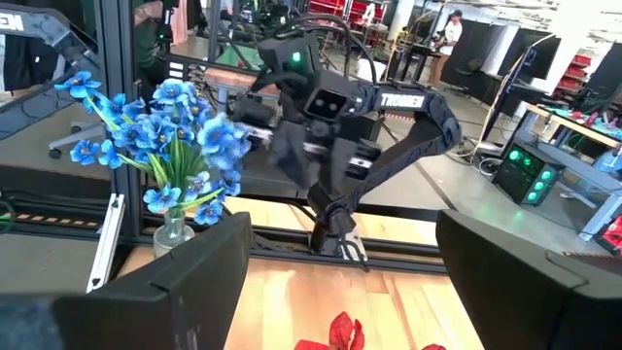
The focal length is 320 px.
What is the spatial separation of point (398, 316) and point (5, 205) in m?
0.707

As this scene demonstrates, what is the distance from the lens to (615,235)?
103.56 inches

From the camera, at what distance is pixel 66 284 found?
46.8 cm

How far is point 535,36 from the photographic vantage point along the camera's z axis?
3.479m

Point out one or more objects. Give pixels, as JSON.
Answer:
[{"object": "clear vase", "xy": [174, 231]}]

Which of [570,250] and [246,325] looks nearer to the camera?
[246,325]

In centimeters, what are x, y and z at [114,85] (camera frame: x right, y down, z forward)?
(-26.2, -11.8, 41.6)

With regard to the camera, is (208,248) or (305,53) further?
(305,53)

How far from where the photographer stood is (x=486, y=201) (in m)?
3.017

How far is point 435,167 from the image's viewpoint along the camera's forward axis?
345.8 cm

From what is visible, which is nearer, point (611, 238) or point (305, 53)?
point (305, 53)

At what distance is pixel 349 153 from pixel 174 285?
0.312 metres

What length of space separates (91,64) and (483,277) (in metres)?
0.527

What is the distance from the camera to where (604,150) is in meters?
2.784

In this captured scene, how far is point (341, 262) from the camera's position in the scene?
2.055 ft

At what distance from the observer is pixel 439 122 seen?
1.827ft

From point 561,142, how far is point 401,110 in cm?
352.7

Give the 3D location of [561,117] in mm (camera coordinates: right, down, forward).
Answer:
(2456, -546, 3033)
